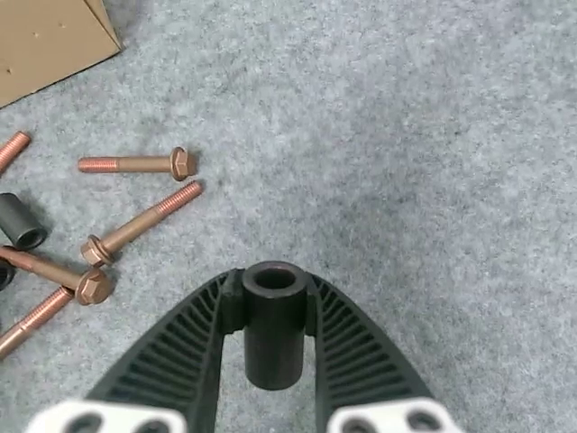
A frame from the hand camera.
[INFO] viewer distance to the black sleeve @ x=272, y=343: 4.9 inches
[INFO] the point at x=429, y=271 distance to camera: 8.6 inches
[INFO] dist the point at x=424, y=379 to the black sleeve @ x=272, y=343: 4.5 inches
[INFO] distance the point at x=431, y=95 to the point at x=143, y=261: 7.8 inches
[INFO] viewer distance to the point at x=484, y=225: 8.8 inches
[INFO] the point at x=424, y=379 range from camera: 8.0 inches
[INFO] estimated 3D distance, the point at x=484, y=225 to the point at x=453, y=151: 1.8 inches
